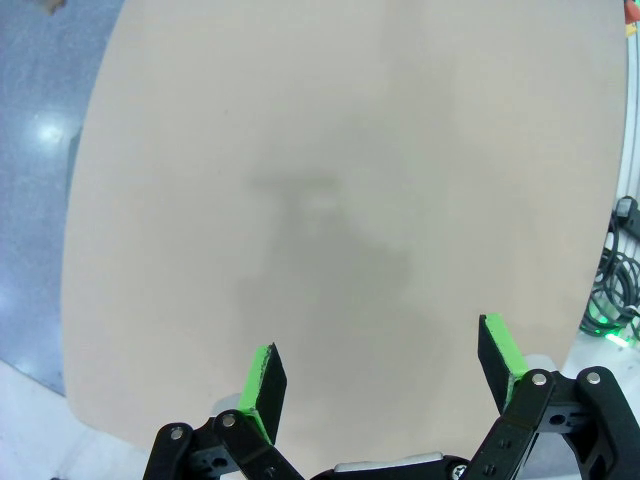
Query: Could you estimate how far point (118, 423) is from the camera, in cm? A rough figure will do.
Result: 36 centimetres
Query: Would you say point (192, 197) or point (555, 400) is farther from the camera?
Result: point (192, 197)
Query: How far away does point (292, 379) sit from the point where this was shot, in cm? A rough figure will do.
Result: 35 centimetres
